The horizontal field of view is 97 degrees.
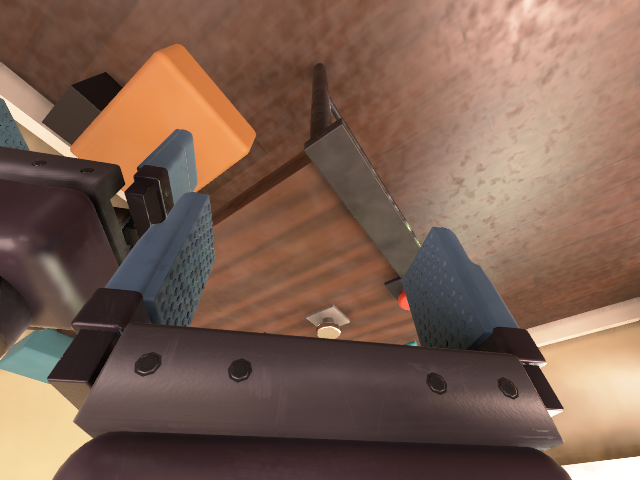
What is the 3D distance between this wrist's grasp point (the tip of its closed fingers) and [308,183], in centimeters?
22.3

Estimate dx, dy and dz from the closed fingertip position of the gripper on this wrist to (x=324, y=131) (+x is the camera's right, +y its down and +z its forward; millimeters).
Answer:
(5, -117, 171)

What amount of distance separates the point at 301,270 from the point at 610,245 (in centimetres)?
184.8

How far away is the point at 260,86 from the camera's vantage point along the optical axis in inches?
38.02

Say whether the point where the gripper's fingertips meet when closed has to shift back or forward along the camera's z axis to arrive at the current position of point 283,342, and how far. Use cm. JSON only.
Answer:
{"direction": "back", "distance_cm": 6.7}

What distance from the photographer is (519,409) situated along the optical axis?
0.06 m

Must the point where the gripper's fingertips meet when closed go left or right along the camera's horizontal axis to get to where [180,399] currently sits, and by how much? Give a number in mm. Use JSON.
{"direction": "left", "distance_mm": 25}

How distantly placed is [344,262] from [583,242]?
1666 mm

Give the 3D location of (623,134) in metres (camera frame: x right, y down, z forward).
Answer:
(1.164, -0.405, 1.085)

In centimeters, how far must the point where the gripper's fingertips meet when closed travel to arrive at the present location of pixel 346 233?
26.7

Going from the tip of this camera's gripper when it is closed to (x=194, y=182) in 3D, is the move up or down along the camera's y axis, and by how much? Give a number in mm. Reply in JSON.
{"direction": "up", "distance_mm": 40}

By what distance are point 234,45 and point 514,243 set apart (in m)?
1.52

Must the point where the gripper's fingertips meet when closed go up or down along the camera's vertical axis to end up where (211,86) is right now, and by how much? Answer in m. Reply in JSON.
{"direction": "up", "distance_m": 0.141}

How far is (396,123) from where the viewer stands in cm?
105.1

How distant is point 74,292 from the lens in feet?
0.35

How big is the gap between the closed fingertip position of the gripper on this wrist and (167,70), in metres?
0.20

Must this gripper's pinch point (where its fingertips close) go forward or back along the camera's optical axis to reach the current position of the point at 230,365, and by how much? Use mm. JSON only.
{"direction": "back", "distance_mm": 73}

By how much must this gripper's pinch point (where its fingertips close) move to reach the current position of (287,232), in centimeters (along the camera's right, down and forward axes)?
(-4.5, -1.2, 26.2)

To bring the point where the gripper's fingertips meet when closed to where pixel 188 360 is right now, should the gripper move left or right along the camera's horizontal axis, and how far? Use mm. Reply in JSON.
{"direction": "left", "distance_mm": 26}

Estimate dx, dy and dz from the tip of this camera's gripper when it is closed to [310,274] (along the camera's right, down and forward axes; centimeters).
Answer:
(-1.5, 5.4, 32.0)
